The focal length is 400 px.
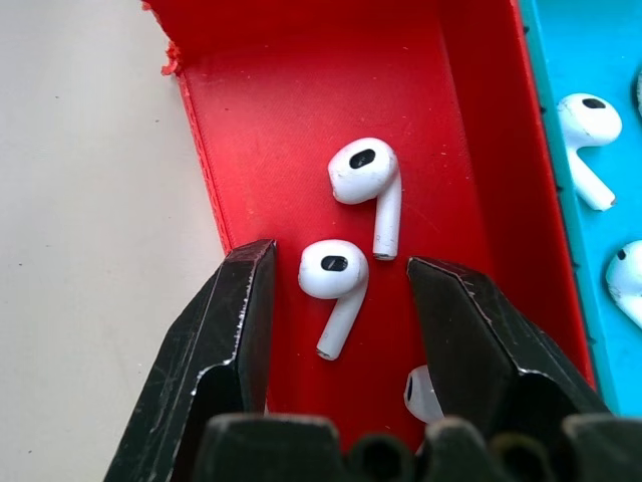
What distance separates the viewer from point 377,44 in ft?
0.346

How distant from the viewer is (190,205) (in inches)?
4.03

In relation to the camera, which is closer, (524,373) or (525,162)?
(524,373)

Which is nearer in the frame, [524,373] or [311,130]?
[524,373]

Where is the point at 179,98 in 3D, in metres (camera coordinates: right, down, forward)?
(-0.036, -0.038, 0.104)

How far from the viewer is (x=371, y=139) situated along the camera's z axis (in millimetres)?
97

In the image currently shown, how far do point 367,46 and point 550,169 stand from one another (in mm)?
57

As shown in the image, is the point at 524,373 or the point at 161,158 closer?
the point at 524,373

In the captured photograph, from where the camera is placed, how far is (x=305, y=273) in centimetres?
9.4

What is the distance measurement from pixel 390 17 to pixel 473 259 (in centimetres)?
6.9

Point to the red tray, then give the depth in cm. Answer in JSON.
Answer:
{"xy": [300, 90], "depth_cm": 10.5}

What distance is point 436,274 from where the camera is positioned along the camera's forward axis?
92mm

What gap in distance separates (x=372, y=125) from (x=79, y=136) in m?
0.078

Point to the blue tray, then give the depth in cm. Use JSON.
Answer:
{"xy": [562, 60], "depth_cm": 10.6}

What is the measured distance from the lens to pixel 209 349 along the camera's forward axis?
61mm

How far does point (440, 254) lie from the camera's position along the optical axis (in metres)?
0.106

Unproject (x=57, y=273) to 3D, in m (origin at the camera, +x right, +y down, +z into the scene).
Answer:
(-0.068, 0.009, 0.103)

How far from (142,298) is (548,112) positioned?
0.105m

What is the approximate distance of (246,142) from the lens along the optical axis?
0.105 m
